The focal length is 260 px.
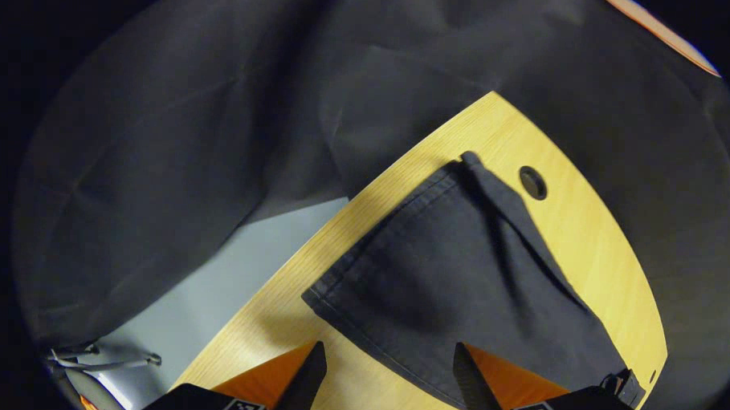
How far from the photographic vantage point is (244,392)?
0.07 meters

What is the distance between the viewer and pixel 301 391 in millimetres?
86

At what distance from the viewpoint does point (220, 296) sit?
0.75m

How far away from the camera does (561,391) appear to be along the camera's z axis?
0.05m

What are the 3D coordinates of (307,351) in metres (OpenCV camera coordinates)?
(-0.035, 0.090, 0.119)

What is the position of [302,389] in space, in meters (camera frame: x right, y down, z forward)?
(-0.033, 0.095, 0.088)

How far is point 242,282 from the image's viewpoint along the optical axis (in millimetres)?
787

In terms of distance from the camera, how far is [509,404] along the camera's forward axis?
56 millimetres

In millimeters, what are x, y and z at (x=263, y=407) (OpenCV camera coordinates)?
(-41, 80, 60)

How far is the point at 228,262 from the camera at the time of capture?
0.80m

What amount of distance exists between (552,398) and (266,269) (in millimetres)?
890

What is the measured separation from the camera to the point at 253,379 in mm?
83

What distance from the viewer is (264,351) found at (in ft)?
0.54
